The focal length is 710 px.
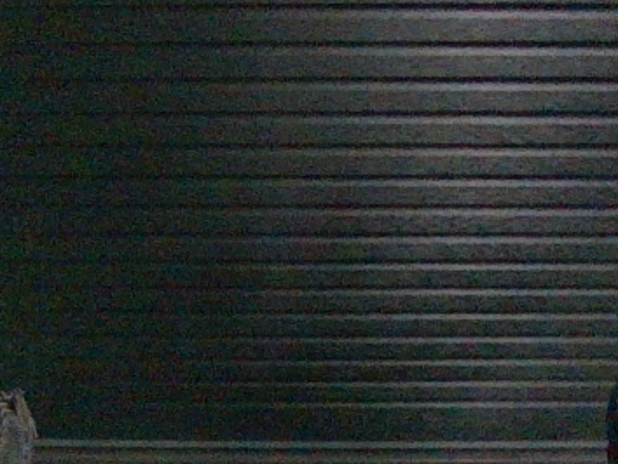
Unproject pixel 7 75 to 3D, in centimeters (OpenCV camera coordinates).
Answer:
(-18.4, -9.6, 42.1)

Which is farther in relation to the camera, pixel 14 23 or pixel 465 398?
pixel 465 398

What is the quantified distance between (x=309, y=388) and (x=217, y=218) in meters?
0.19

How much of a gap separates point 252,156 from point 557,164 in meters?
0.20

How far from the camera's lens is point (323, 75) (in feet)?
1.58

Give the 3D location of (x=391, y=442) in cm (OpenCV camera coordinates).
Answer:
(7.2, 18.5, 61.9)

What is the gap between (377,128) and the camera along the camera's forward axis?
0.50 metres

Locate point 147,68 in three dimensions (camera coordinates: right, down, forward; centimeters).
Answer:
(-10.7, -10.7, 46.3)

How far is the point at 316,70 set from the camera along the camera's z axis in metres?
0.48

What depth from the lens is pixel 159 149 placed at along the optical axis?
44.1 cm

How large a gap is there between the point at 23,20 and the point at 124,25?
0.191ft

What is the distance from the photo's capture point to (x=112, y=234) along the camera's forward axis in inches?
17.76

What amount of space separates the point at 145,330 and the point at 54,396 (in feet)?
0.42

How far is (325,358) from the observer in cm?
54.6

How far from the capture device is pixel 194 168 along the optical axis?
17.55 inches

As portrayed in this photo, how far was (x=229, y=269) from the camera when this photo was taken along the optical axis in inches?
18.61

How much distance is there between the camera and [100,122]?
17.22 inches

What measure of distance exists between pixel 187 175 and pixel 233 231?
4.6cm

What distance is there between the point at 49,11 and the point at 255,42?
0.13 m
